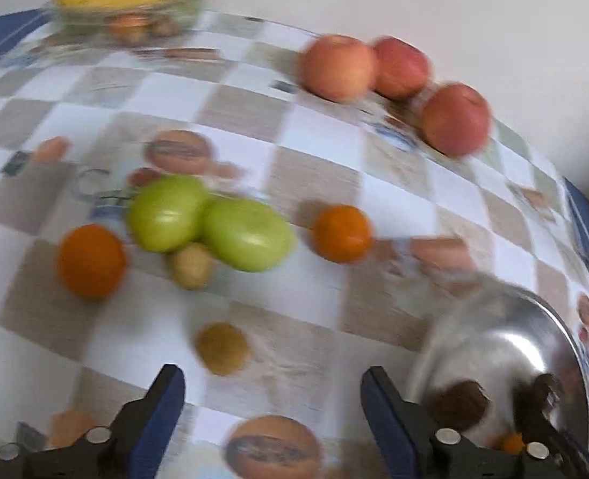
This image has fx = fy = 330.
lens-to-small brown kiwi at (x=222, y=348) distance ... 15 cm
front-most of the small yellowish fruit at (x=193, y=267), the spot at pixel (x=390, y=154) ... The small yellowish fruit at (x=193, y=267)
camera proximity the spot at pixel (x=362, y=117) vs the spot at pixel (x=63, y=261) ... The spot at pixel (x=63, y=261)
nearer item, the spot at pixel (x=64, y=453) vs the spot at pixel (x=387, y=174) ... The spot at pixel (x=64, y=453)
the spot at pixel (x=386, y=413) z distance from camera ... 8 cm
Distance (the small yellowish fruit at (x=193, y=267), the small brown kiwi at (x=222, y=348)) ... 4 cm
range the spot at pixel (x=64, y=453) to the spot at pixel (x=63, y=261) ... 11 cm
